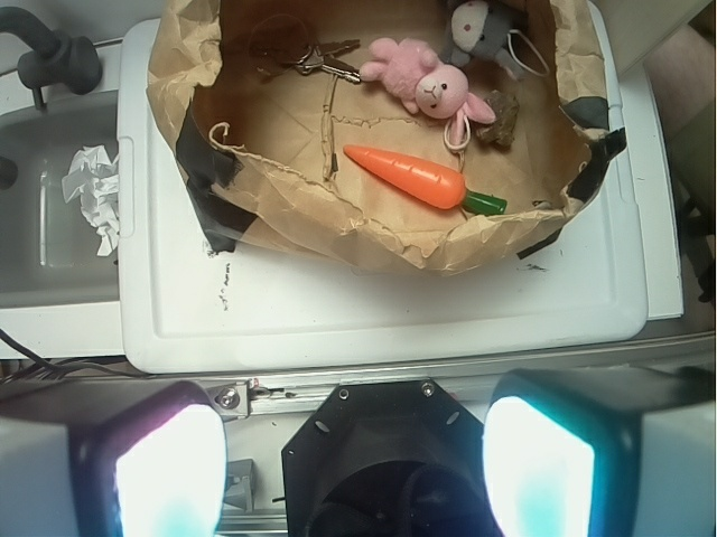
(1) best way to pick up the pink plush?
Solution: Grip it gently around the middle of its body and lift straight up, clear of the paper edges.
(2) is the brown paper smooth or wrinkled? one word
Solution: Wrinkled
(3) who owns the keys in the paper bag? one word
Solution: Unknown
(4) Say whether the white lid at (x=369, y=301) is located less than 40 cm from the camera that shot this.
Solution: yep
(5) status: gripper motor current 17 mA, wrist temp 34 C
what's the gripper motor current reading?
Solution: The gripper motor current is 17 mA.
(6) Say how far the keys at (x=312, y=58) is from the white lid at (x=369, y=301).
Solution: 20 cm
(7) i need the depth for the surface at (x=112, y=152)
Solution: 31 cm
